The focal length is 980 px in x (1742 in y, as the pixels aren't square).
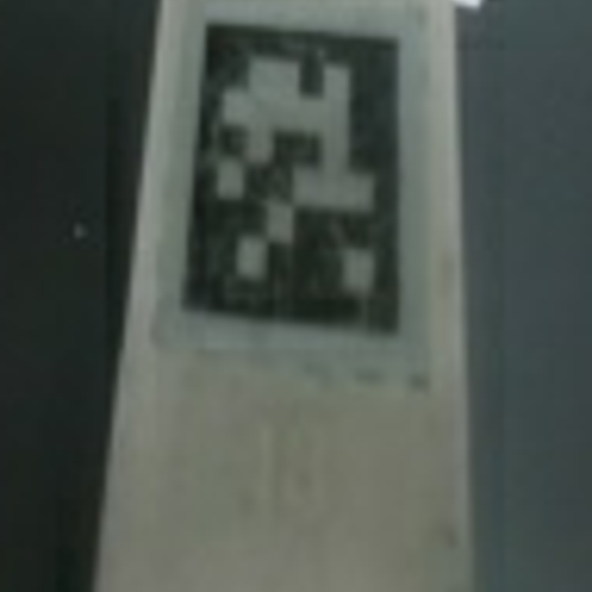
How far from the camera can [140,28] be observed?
0.769 feet

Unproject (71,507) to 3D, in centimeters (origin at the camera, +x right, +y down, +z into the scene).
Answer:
(-8.2, 4.4, 36.0)

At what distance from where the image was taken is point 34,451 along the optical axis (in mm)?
341

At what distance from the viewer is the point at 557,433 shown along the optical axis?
320 mm

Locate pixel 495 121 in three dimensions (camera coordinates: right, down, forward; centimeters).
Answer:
(5.0, -2.5, 24.9)

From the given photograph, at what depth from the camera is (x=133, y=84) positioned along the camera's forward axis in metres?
0.24

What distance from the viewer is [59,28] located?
0.771 feet

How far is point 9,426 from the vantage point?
33.2 cm

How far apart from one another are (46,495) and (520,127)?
7.54 inches

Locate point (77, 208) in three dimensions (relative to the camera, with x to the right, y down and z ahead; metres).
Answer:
(-0.061, -0.013, 0.270)

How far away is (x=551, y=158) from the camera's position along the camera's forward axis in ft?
0.84

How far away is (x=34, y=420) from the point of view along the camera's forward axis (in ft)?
1.08

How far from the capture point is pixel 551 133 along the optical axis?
0.25 m
